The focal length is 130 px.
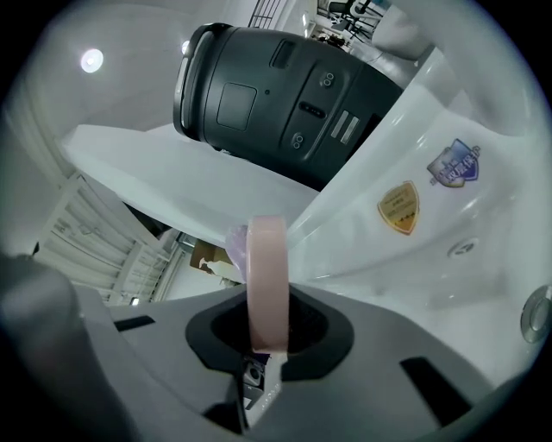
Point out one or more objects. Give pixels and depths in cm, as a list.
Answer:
- dish (267,277): 7.9 cm

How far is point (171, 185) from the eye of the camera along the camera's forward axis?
311 mm

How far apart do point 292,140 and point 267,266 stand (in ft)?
1.508

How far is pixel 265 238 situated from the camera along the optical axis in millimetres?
85

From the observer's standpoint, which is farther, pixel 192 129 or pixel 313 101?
pixel 192 129

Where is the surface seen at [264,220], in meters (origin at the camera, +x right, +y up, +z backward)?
(-0.008, 0.000, -0.093)

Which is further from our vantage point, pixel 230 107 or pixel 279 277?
pixel 230 107

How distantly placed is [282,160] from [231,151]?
0.215 meters

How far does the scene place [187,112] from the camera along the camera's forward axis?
35.6 cm

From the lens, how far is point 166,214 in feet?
1.320

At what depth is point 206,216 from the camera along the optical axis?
0.343 m

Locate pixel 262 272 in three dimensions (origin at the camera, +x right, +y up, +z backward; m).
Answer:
(-0.008, -0.033, -0.080)

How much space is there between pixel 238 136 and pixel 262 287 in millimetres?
524

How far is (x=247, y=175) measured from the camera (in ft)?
1.349

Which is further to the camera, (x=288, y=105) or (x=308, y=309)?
(x=288, y=105)

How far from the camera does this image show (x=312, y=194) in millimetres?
455

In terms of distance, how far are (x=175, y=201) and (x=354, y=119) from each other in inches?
24.30

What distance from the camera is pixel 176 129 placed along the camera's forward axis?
14.69 inches
